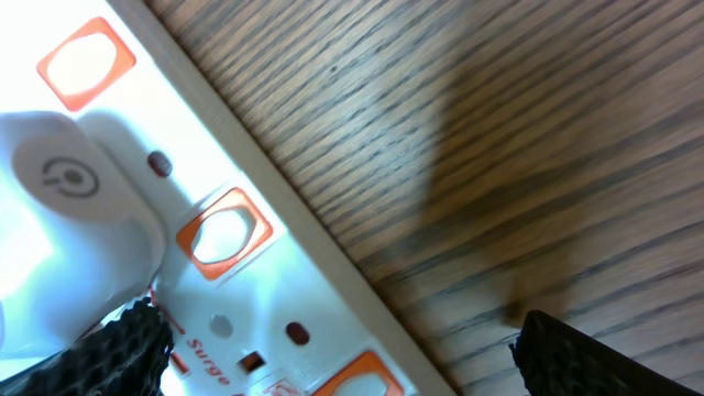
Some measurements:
What is the distance between the camera and point (297, 283)? I need it in mm.
89 mm.

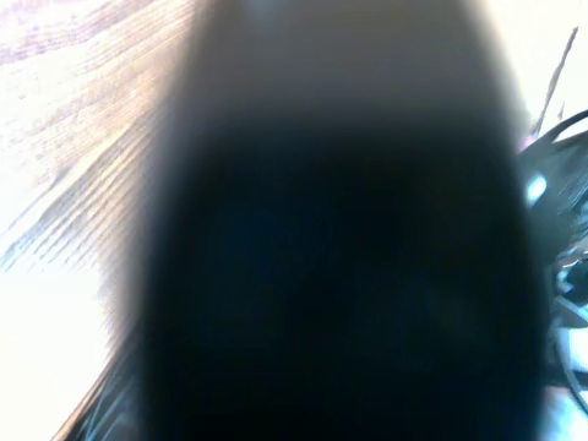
What is the distance between the camera and point (53, 69)? I need it in mm.
273 mm.

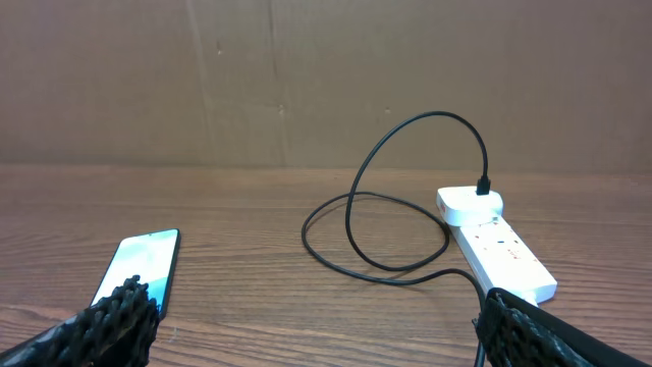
What is the distance between the camera and point (480, 42)? I need it in mm.
507 mm.

